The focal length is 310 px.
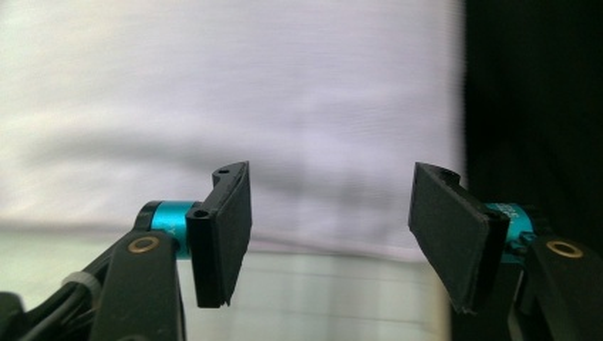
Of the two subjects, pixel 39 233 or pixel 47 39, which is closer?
pixel 39 233

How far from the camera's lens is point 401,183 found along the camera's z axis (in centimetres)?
17.7

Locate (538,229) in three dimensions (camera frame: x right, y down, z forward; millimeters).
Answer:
(58, 15, 75)

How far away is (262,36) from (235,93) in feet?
0.143

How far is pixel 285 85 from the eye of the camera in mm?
194

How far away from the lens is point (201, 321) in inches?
6.50

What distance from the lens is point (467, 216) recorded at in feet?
0.245

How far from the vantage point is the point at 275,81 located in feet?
0.639

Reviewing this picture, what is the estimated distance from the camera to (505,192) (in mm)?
179

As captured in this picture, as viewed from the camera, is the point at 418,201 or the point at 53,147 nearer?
the point at 418,201

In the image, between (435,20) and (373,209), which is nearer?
(373,209)

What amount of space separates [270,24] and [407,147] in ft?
0.392

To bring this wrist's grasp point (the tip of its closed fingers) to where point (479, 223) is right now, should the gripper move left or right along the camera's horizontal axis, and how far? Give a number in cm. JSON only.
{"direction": "right", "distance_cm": 3.1}

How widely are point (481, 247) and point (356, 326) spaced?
0.113 metres

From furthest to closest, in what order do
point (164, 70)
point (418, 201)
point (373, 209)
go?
point (164, 70), point (373, 209), point (418, 201)

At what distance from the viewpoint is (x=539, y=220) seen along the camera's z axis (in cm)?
7.6

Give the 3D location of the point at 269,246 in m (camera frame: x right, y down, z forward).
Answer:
(-0.018, 0.042, 0.172)

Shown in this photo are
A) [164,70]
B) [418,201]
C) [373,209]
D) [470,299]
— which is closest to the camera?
[470,299]

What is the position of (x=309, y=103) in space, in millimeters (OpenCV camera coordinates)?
(5, -42, 190)

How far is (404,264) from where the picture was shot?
6.59 inches

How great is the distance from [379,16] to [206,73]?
11.8cm

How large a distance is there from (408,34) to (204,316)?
0.208 meters

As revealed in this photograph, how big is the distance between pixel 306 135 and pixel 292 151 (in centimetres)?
1.3

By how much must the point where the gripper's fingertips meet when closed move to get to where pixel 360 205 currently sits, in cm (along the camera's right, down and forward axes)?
(2.4, 1.2, 6.2)

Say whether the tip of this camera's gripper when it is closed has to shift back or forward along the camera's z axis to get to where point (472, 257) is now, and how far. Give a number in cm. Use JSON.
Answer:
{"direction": "back", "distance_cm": 4.2}

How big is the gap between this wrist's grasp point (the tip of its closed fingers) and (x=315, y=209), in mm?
64

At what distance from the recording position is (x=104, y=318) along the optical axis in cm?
5.0
